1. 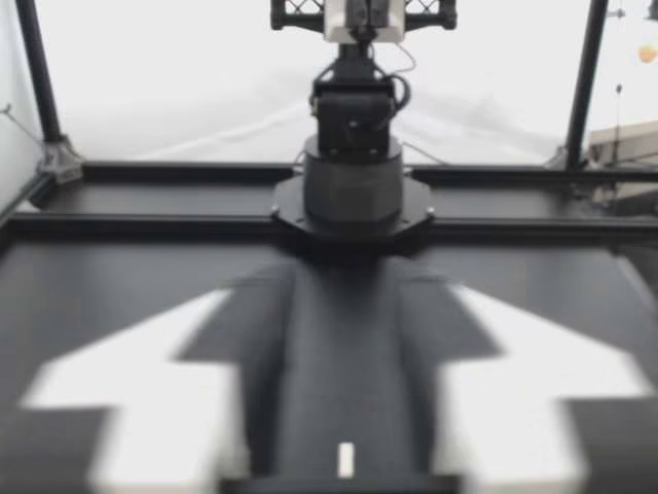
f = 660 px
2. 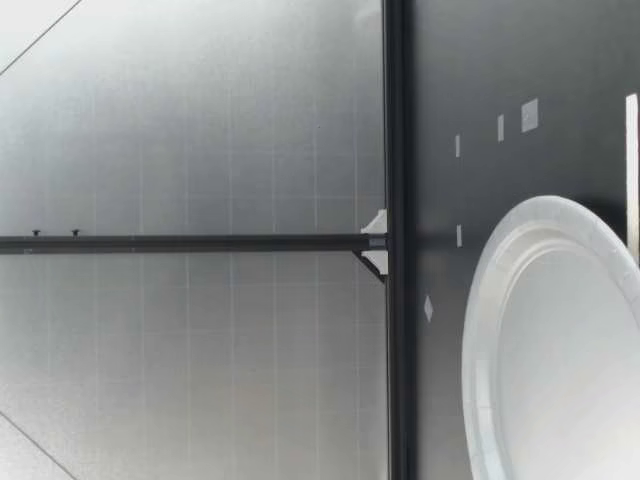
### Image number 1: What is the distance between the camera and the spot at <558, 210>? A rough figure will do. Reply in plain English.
The depth at the spot at <558, 210> is 75 centimetres.

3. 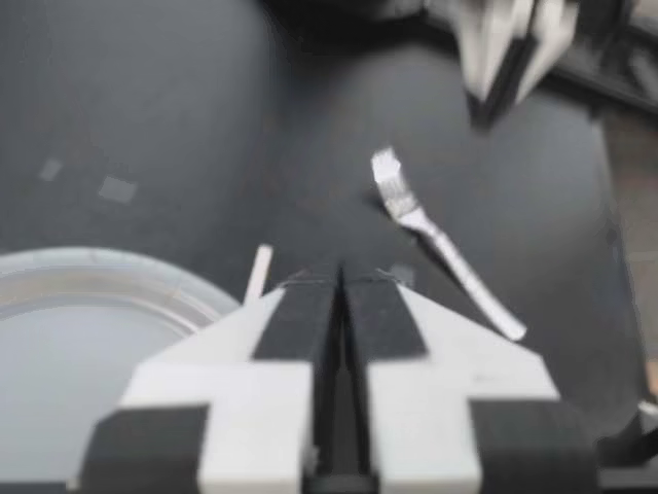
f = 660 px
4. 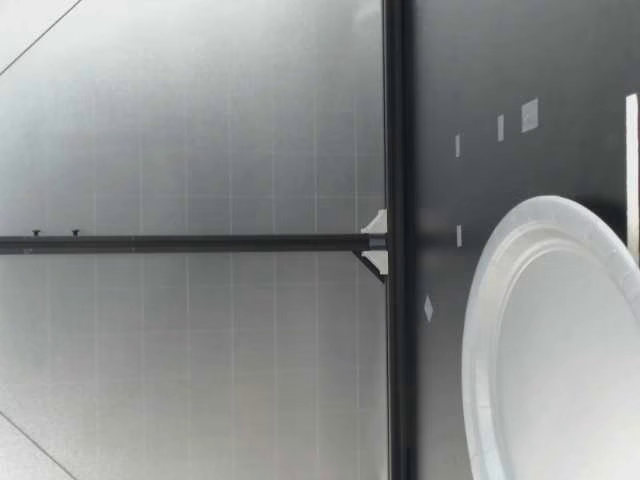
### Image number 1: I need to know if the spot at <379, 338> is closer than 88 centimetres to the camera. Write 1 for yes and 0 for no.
1

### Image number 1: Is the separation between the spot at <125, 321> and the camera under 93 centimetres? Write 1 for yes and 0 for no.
1

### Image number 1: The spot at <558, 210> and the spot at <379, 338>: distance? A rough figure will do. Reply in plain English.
The distance separating the spot at <558, 210> and the spot at <379, 338> is roughly 33 centimetres.

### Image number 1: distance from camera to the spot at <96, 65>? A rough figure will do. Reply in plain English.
The distance from the camera to the spot at <96, 65> is 88 centimetres.

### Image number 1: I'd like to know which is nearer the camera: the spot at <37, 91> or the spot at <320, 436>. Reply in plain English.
For the spot at <37, 91> versus the spot at <320, 436>, closer to the camera is the spot at <320, 436>.

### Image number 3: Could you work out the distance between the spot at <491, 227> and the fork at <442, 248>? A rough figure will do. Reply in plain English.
The distance from the spot at <491, 227> to the fork at <442, 248> is 5 centimetres.

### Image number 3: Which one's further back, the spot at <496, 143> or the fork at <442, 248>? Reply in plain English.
Of the spot at <496, 143> and the fork at <442, 248>, the one with the larger depth is the spot at <496, 143>.

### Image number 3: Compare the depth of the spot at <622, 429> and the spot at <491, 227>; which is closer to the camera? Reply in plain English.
In the depth comparison of the spot at <622, 429> and the spot at <491, 227>, the closer one is the spot at <622, 429>.

